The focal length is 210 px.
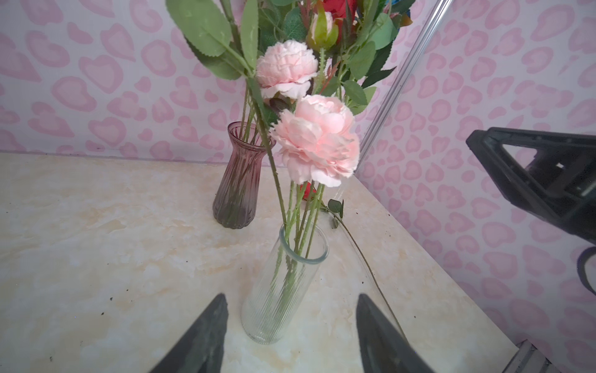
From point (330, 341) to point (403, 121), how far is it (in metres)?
0.771

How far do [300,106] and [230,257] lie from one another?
36.6 cm

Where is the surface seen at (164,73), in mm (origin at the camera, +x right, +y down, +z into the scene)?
(-308, -258, 511)

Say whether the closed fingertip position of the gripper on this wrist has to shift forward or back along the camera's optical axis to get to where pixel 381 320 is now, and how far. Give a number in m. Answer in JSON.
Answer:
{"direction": "back", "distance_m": 0.020}

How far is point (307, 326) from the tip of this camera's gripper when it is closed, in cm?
34.6

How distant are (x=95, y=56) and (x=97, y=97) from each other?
8.3cm

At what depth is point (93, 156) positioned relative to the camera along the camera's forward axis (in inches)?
21.07

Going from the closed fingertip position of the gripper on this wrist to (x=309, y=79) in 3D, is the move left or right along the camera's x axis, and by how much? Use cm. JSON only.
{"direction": "right", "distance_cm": 2.0}

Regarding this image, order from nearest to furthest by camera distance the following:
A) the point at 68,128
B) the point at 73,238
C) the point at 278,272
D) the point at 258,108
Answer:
the point at 258,108 < the point at 278,272 < the point at 73,238 < the point at 68,128

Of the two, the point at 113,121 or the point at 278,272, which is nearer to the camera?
the point at 278,272

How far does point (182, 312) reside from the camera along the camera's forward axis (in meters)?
0.335

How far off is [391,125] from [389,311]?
670 mm

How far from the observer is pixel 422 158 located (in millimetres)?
765

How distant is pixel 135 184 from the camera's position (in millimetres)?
498

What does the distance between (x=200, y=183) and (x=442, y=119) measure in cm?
80.8

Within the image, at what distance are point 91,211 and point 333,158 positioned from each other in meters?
0.502

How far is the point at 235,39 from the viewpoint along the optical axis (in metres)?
0.155

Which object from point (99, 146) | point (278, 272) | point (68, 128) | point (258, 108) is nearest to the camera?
point (258, 108)

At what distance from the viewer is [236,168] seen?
1.391 ft

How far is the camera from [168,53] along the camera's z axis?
0.492 m

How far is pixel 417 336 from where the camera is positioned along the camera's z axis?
0.444m

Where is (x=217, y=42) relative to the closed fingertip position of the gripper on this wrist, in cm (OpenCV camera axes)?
(-5.1, -14.7, 5.4)

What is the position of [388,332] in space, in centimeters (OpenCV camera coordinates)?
(3.3, 4.5, 6.9)

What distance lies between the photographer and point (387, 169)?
0.882 metres

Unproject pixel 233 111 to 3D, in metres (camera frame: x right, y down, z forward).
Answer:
(-0.173, -0.213, 0.633)

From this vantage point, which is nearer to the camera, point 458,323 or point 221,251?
point 221,251
